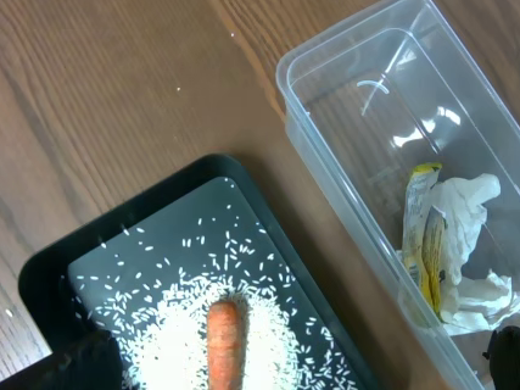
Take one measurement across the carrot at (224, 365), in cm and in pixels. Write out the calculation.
Real span ≈ 2.7 cm
Endpoints: (207, 365), (241, 365)
Apparent span = 241 − 207 = 34 px
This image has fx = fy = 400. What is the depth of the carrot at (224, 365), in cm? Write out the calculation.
Depth = focal length × real span / apparent span = 400 × 2.7 / 34 = 31.8 cm
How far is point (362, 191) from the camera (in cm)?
36.4
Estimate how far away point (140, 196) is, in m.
0.307
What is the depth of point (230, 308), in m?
0.315
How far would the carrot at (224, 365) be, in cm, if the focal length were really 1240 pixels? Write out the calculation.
Depth = focal length × real span / apparent span = 1240 × 2.7 / 34 = 98.5 cm
